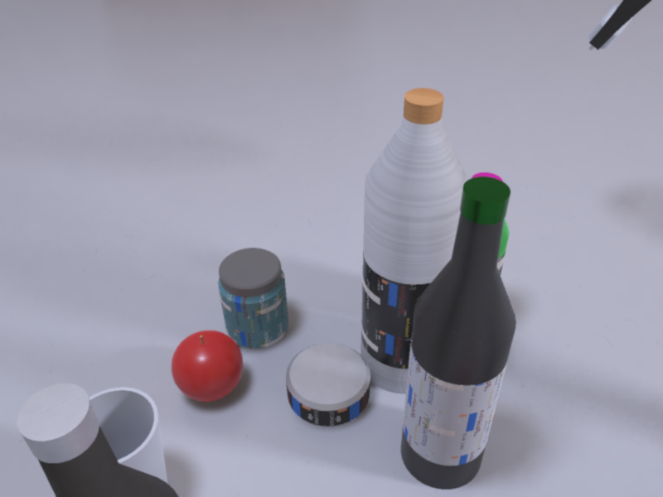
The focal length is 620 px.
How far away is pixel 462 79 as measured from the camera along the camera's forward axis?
1213 mm

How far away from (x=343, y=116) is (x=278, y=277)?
53.4 centimetres

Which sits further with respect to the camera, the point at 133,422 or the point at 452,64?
the point at 452,64

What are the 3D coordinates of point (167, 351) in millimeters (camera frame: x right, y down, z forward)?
(-182, 115, 690)

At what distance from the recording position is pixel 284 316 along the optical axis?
684 mm

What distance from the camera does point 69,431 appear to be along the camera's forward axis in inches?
10.32

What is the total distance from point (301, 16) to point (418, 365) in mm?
1214

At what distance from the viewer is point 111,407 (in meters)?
0.529

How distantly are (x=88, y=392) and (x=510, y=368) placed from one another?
0.447 metres

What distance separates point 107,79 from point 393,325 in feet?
3.037

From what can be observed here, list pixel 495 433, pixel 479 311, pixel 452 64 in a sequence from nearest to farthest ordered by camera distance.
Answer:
pixel 479 311
pixel 495 433
pixel 452 64

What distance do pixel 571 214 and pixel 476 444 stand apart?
46.1 cm

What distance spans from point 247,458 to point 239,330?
0.455 feet

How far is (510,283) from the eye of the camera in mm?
766

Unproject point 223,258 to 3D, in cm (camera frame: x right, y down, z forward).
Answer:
(-14.2, 1.2, 81.2)

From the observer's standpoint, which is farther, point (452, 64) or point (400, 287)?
point (452, 64)

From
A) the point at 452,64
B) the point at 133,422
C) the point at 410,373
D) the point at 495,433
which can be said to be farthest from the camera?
the point at 452,64

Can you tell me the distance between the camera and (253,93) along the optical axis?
46.55 inches

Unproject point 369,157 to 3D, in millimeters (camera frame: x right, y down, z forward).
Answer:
(61, -146, 997)

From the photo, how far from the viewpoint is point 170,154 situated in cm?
101.4

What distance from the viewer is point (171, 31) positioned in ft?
4.717

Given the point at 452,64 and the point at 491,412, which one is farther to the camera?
the point at 452,64

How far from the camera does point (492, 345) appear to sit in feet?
1.447
